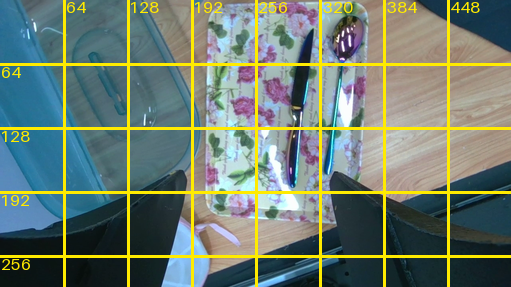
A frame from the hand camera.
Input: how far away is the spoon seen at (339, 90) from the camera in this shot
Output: 35.3 centimetres
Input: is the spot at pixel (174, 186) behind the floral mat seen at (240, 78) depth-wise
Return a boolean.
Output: False
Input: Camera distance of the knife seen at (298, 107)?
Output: 35.9 centimetres
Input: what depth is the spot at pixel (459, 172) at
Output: 34.8 centimetres
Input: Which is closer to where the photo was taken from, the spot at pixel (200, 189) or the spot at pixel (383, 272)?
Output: The spot at pixel (383, 272)
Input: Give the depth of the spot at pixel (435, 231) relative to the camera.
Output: 7.1 centimetres
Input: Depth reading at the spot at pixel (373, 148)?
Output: 36.0 centimetres
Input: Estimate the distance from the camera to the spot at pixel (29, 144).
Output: 41.0 centimetres
